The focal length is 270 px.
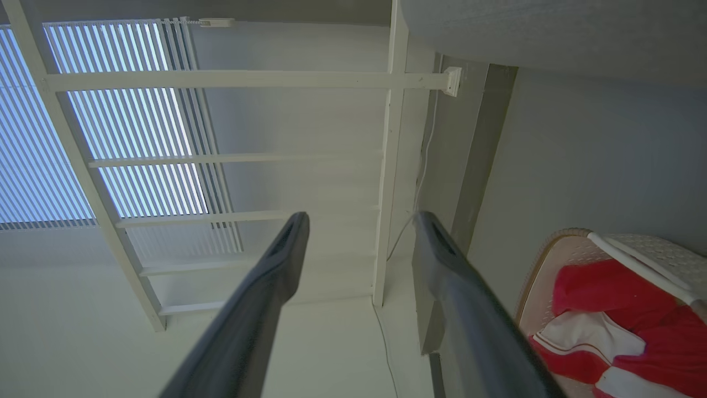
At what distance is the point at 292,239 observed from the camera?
91mm

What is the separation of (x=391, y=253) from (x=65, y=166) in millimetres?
1240

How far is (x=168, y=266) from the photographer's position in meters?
0.920

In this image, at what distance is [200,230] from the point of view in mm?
954

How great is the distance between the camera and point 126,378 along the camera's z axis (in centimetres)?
92.5

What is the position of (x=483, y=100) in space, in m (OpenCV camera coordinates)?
(0.301, -0.225, 0.624)

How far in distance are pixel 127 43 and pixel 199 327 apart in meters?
0.960

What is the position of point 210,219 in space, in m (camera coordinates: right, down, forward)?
(-0.439, 0.065, 0.820)

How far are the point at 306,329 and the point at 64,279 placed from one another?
1004 mm

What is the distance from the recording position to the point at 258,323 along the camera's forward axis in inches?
2.57

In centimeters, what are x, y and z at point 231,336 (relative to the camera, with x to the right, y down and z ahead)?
(-2.8, 3.1, 6.0)

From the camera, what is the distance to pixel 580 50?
169mm

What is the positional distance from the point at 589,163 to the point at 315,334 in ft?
3.307

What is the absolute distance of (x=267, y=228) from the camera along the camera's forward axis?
3.629ft

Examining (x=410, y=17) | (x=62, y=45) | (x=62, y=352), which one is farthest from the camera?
(x=62, y=352)

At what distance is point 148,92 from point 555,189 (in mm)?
1009

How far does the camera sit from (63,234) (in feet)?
3.317

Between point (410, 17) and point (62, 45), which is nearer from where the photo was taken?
point (410, 17)

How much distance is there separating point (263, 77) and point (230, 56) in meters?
0.289

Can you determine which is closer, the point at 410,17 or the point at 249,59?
the point at 410,17

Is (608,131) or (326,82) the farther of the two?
(326,82)

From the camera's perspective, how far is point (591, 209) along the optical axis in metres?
0.453

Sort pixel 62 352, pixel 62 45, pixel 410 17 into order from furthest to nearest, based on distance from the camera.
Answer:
pixel 62 352 → pixel 62 45 → pixel 410 17
